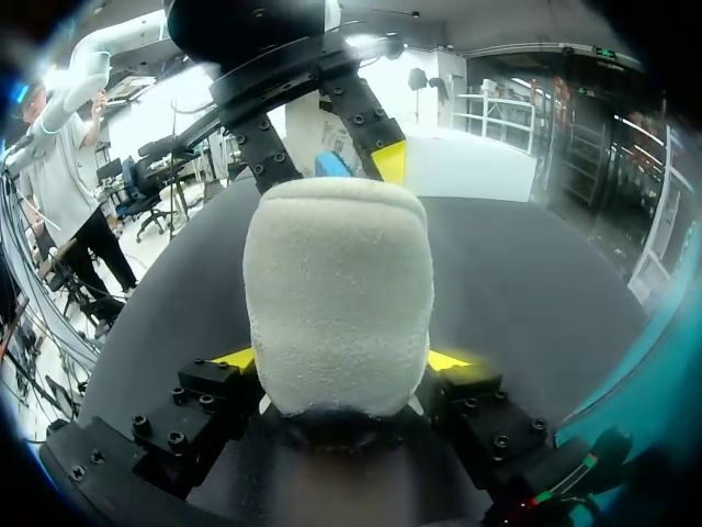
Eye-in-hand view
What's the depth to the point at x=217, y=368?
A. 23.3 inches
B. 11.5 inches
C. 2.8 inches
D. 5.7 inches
C
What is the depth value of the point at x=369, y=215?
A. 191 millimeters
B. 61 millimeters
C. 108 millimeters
B
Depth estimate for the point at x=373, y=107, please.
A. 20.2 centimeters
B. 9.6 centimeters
B
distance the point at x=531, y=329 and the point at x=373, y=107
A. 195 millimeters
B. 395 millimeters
A
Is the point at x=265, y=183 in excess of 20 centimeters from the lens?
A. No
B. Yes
A
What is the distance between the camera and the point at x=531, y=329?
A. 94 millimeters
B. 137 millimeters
B
